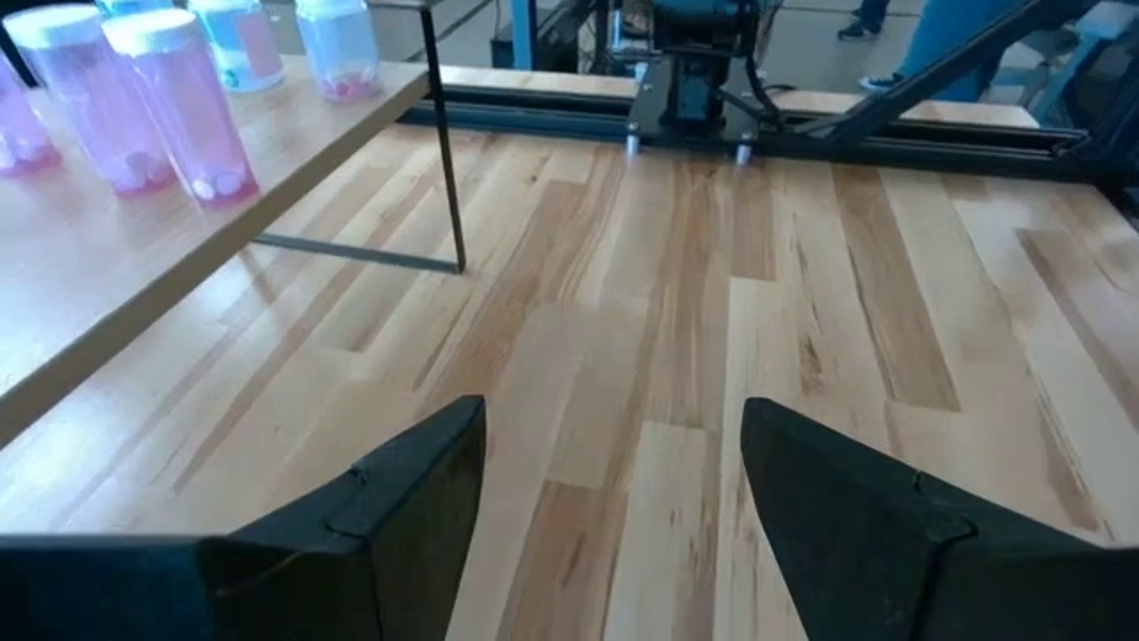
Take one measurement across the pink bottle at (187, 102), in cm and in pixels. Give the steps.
Actual size ≈ 2.4 cm
Opposite edges: (154, 120), (219, 86)
Size in the image = √((219 − 154)² + (120 − 86)²) = 73 px
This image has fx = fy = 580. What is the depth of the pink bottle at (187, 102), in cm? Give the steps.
Distance from the camera = focal length × actual size ÷ size in the image = 580 × 2.4 ÷ 73 = 19.1 cm
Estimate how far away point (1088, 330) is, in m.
0.367
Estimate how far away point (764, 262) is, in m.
0.427
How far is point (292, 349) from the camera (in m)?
0.364
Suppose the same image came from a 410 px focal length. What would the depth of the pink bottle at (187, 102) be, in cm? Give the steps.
Distance from the camera = focal length × actual size ÷ size in the image = 410 × 2.4 ÷ 73 = 13.5 cm
